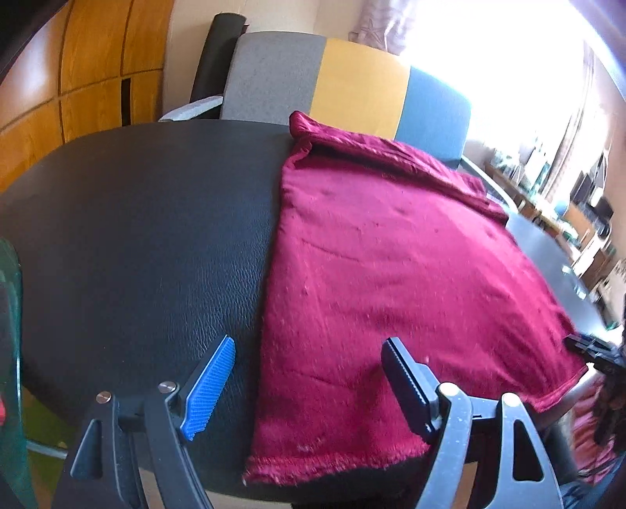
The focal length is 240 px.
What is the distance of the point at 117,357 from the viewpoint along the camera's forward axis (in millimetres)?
107

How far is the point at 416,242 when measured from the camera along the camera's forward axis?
0.22 m

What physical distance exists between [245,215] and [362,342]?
0.16 m

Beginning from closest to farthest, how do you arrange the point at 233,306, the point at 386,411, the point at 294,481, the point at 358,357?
the point at 294,481, the point at 386,411, the point at 358,357, the point at 233,306

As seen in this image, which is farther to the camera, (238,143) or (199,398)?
(238,143)

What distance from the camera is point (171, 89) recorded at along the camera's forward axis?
909 millimetres

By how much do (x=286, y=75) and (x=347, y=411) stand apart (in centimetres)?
109.1

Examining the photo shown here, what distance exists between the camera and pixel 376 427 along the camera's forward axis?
99 mm

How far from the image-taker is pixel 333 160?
32.2cm

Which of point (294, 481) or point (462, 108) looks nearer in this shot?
point (294, 481)

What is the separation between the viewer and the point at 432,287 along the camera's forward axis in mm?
178

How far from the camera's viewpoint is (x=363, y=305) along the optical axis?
0.15 metres

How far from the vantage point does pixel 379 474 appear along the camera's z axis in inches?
3.22

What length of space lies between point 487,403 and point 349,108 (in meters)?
1.07

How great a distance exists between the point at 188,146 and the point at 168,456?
0.41 meters

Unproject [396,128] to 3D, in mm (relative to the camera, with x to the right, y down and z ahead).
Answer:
(383, -634, 871)

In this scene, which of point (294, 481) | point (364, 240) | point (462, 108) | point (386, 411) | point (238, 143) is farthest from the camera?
point (462, 108)

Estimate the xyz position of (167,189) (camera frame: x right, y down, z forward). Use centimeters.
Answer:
(-16.2, -9.6, 23.1)

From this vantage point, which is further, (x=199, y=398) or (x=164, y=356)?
(x=164, y=356)

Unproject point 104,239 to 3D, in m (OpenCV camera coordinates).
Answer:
(-0.190, -0.031, 0.163)

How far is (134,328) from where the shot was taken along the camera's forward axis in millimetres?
123

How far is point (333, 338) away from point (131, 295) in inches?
5.54

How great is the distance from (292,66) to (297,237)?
3.210ft
